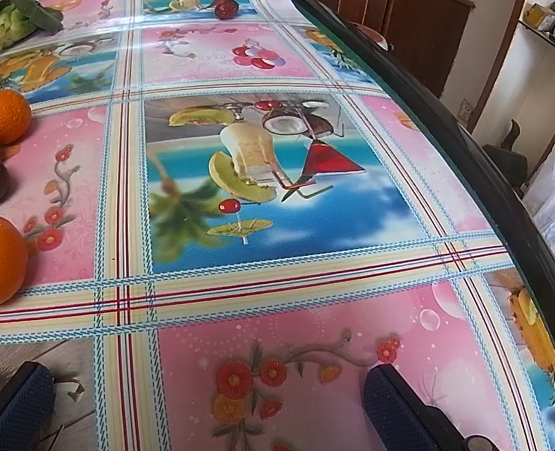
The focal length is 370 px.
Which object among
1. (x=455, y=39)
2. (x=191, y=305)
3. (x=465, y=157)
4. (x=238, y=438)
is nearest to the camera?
(x=238, y=438)

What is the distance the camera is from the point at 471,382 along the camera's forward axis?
119mm

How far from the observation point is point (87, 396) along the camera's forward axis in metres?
0.095

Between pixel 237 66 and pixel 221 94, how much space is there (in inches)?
1.84

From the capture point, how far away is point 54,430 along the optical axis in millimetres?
85

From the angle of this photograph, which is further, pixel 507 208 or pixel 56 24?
pixel 56 24

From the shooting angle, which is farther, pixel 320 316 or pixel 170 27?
pixel 170 27

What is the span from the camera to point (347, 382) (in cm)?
11.4

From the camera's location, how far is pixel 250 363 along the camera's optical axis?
0.114m

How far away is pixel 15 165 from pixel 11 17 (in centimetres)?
23.2

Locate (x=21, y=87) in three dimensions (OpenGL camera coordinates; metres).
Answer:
(-0.182, 0.109, -0.212)

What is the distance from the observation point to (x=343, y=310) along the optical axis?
13.2 cm

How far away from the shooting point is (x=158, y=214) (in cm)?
14.9

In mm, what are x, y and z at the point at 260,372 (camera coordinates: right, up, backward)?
(-4, -47, -112)

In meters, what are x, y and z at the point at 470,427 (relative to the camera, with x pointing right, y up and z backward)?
(0.075, -0.069, -0.107)

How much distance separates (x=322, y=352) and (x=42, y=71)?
280mm

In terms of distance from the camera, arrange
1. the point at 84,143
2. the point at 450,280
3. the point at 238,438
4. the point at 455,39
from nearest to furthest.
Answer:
the point at 238,438, the point at 450,280, the point at 84,143, the point at 455,39

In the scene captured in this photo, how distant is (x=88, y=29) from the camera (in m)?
0.298

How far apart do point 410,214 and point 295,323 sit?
8.6 centimetres

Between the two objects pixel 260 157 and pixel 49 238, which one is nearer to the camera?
pixel 49 238

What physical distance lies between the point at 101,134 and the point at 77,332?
11.7 cm

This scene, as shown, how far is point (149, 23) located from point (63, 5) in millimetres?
145

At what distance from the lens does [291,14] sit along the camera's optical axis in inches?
14.52
